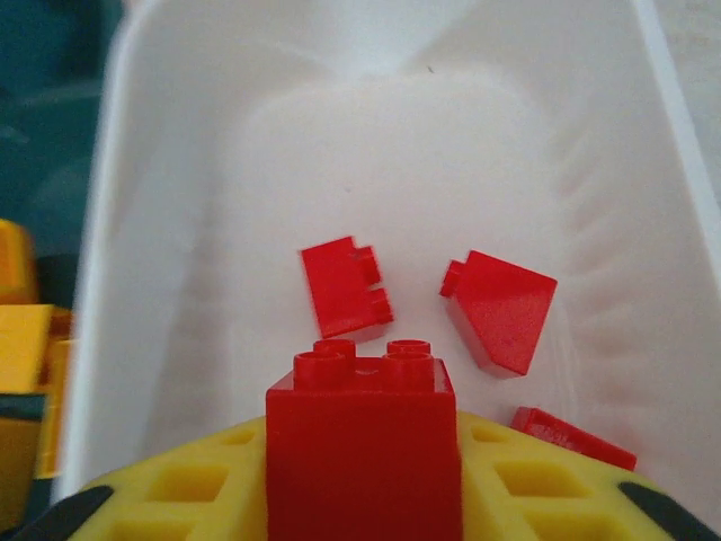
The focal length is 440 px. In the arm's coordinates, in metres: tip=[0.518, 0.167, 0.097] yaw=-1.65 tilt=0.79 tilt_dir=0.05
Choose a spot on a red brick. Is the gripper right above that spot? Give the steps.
Red brick: at (362, 450)
Going straight down, the gripper lands at: (362, 439)
Error right in the picture ≈ 0.003 m
Error up in the picture ≈ -0.001 m
Picture right, in the arm's axes = (cos(yaw), sin(yaw)) = (cos(-1.65), sin(-1.65)) = (-0.079, -0.997)
Picture up, in the arm's axes = (-sin(yaw), cos(yaw)) = (0.997, -0.079)
Move = error right × picture right + error up × picture up = 0.003 × (-0.079, -0.997) + (-0.001) × (0.997, -0.079) = (-0.001, -0.003) m
Target = tip + move = (0.518, 0.167) + (-0.001, -0.003) = (0.517, 0.164) m
Distance to move = √((-0.001)² + (-0.003)²) = 0.003 m
Lined up (within 0.02 m)? 0.003 < 0.02, so yes
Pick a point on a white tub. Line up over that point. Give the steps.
White tub: at (158, 225)
Going straight down, the gripper lands at: (362, 439)
Error right in the picture ≈ -0.071 m
Error up in the picture ≈ 0.065 m
Picture right, in the arm's axes = (cos(yaw), sin(yaw)) = (cos(-1.65), sin(-1.65)) = (-0.079, -0.997)
Picture up, in the arm's axes = (-sin(yaw), cos(yaw)) = (0.997, -0.079)
Move = error right × picture right + error up × picture up = -0.071 × (-0.079, -0.997) + 0.065 × (0.997, -0.079) = (0.070, 0.066) m
Target = tip + move = (0.518, 0.167) + (0.070, 0.066) = (0.588, 0.233) m
Distance to move = √(0.070² + 0.066²) = 0.096 m
Already lined up (within 0.02 m)? 0.096 ≥ 0.02, so no
